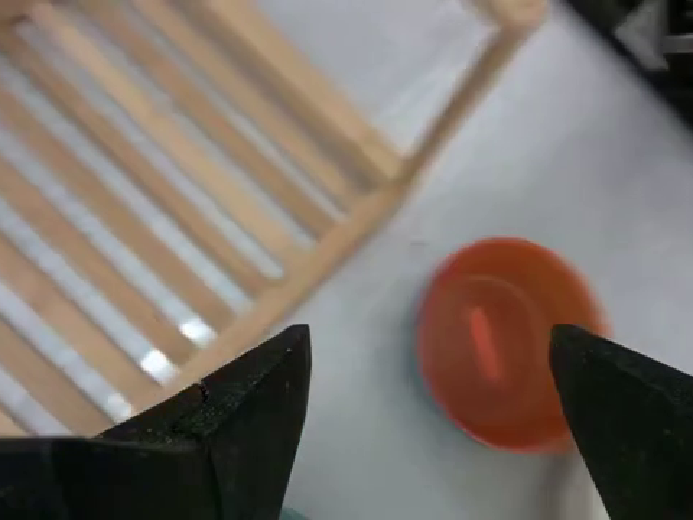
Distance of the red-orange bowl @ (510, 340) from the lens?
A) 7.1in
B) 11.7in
B
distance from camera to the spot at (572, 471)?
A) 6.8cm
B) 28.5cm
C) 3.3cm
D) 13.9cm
B
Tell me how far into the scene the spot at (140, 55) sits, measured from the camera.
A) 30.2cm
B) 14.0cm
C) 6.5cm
A
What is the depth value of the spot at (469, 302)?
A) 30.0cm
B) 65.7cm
A
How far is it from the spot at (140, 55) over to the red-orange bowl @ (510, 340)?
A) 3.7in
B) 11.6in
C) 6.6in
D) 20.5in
B
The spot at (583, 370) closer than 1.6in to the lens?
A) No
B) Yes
A
